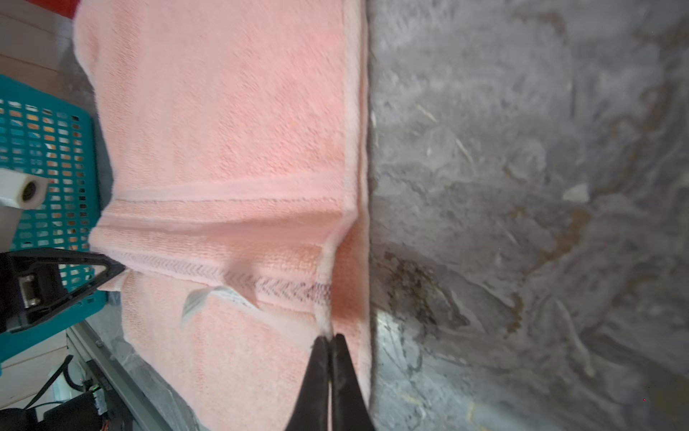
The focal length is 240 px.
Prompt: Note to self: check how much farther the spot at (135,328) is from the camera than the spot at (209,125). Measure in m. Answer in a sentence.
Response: The gap is 0.110 meters.

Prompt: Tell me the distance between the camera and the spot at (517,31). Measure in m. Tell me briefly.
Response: Roughly 0.083 meters.

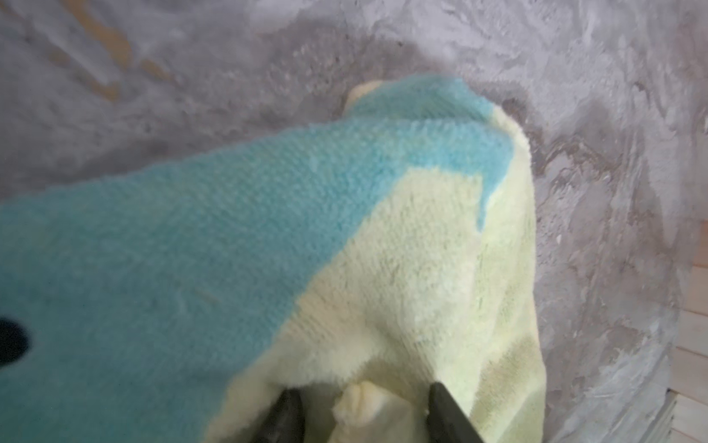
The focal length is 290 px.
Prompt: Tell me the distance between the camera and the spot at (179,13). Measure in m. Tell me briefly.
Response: Roughly 0.071 meters.

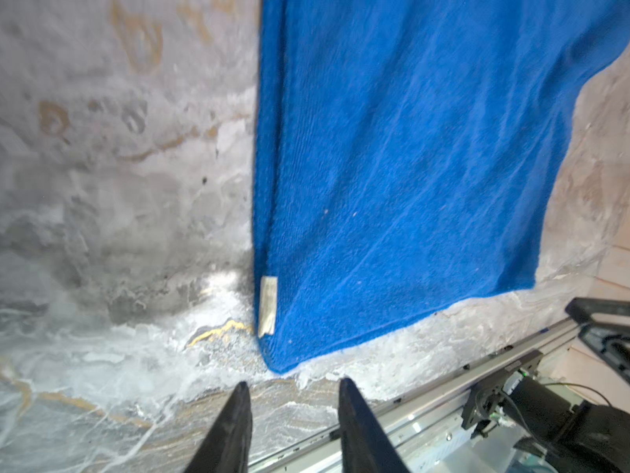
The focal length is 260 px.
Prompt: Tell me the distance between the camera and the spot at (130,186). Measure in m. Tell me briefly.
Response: Roughly 0.088 meters.

